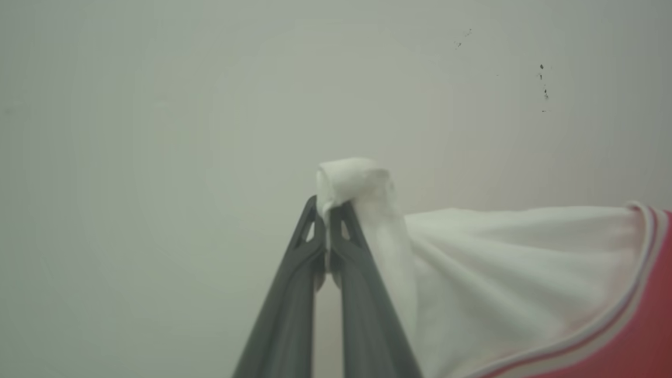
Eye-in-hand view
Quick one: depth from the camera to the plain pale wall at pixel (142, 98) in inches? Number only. 12.7
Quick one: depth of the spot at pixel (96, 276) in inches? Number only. 12.2
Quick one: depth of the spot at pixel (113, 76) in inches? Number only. 12.5
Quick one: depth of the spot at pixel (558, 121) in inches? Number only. 12.4
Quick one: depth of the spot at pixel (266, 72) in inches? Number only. 13.3
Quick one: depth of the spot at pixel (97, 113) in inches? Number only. 12.4
